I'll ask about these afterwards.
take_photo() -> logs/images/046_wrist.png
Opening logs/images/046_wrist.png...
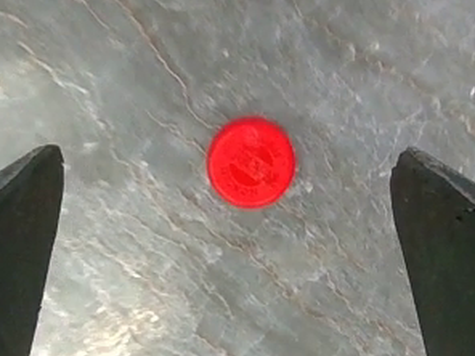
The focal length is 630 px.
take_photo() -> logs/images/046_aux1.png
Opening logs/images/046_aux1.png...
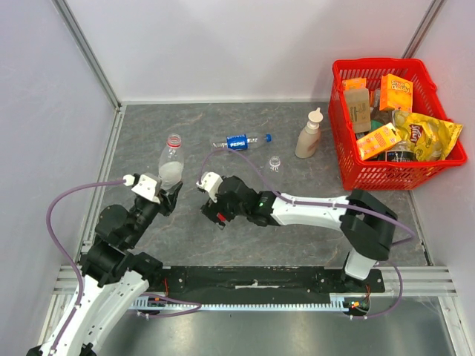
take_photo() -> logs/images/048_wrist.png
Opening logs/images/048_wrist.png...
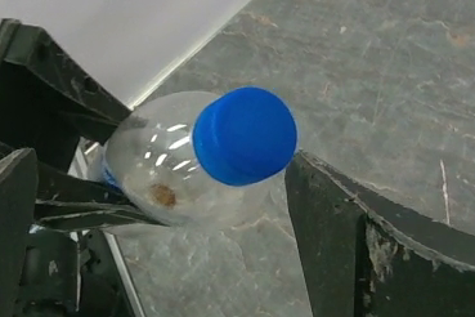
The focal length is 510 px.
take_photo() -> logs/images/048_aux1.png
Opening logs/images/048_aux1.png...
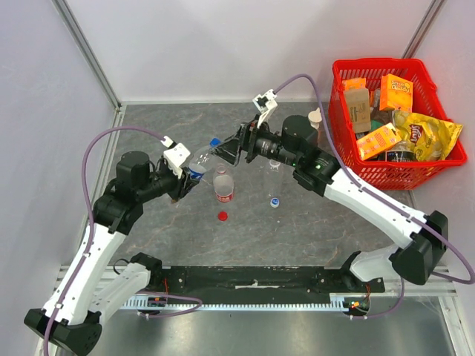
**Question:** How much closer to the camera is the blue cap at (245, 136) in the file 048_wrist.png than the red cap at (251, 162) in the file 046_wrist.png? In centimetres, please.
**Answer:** 6.2 cm

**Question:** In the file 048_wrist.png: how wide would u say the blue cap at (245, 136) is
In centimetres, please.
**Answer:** 3.4 cm

